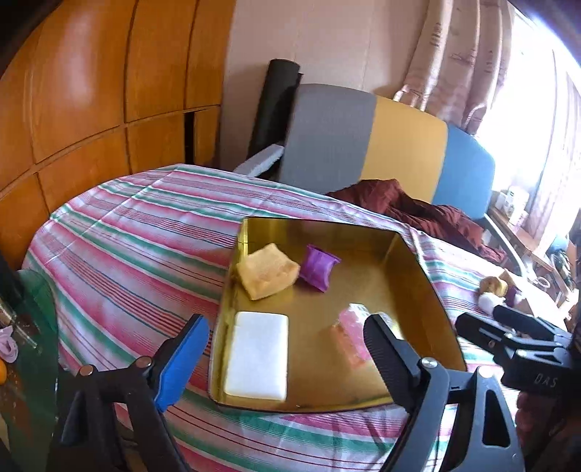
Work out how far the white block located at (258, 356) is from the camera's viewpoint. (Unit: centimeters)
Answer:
20.9 cm
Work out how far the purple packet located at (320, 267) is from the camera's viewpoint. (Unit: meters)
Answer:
0.314 m
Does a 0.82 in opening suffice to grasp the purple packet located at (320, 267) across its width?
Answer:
no
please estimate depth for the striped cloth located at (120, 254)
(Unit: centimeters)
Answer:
31.7 cm
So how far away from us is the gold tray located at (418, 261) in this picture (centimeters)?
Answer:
30.8 cm
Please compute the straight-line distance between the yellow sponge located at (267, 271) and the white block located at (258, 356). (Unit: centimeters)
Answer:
11.6 cm
